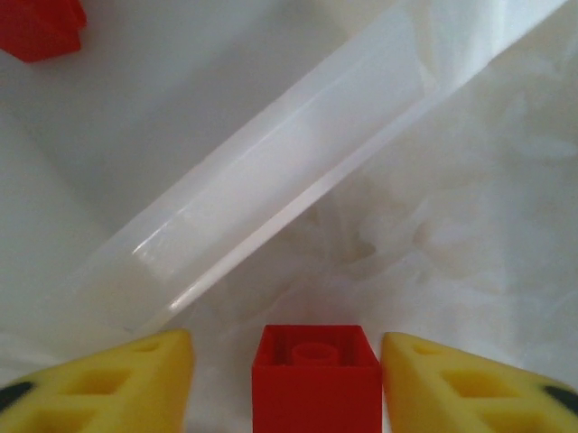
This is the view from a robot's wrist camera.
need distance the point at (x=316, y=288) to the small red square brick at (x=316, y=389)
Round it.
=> ~4 centimetres
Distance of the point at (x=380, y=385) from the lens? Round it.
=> ~9 centimetres
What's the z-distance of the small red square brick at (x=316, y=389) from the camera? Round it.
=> ~9 centimetres
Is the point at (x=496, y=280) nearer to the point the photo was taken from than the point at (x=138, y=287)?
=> No
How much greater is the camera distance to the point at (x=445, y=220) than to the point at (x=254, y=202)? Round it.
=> ~4 centimetres
